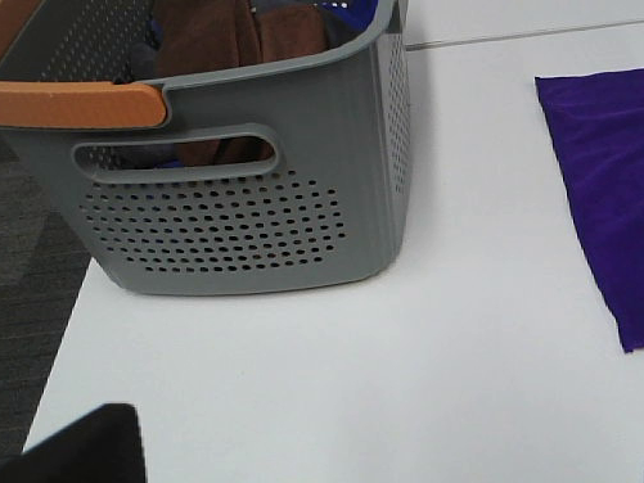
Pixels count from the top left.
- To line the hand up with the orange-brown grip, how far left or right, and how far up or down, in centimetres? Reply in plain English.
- Depth aside, aligning with the orange-brown grip needs a move of 16.6 centimeters left and 4.0 centimeters up.
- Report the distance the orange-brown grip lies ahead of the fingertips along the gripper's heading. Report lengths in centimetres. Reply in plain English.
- Counting only the direction the gripper points, the orange-brown grip is ahead of the jaw tips by 24.5 centimeters.
